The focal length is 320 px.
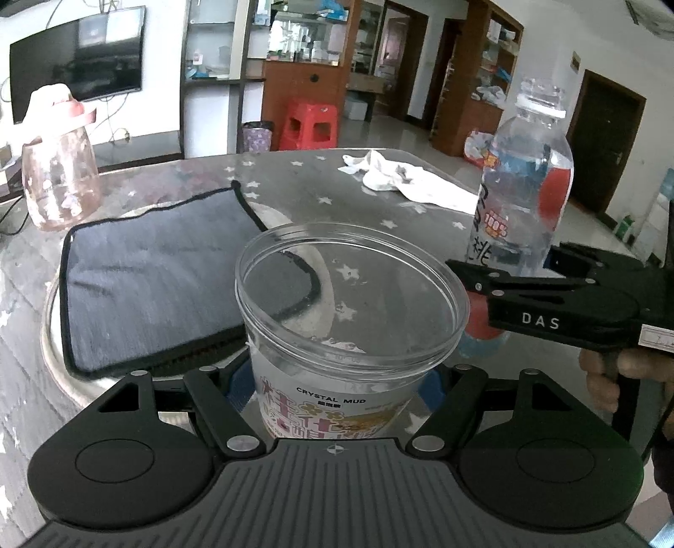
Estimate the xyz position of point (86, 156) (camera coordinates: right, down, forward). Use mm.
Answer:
(-323, -156, 291)

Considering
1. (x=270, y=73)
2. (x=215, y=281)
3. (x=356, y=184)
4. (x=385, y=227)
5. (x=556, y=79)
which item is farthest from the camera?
(x=556, y=79)

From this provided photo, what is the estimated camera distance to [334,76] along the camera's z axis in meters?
2.259

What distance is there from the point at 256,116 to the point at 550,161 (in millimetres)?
2387

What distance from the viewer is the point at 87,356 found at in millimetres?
185

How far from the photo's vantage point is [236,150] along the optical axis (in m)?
2.049

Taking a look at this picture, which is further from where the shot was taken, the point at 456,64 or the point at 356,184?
the point at 456,64

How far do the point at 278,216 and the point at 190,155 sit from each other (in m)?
2.002

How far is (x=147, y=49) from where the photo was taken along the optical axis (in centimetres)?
137.6

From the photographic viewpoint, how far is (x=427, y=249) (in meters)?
0.377

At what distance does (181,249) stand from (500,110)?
4461mm

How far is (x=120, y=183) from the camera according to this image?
0.409 metres

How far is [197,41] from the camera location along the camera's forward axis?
1372 mm

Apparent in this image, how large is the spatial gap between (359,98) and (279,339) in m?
4.585

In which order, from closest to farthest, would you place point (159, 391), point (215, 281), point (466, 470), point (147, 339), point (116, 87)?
point (466, 470)
point (159, 391)
point (147, 339)
point (215, 281)
point (116, 87)

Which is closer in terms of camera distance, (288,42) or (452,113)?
(288,42)

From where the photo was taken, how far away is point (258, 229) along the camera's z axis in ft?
1.150

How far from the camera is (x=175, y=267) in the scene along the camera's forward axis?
28.2 centimetres

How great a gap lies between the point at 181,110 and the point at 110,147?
2.002ft

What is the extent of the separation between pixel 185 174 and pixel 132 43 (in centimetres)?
190.5

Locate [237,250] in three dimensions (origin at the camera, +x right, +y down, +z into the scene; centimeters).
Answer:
(-10.0, -2.7, 31.6)

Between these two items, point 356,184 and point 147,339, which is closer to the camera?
point 147,339

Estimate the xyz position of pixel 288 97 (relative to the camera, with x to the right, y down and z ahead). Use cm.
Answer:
(-35.9, -140.2, 216.9)
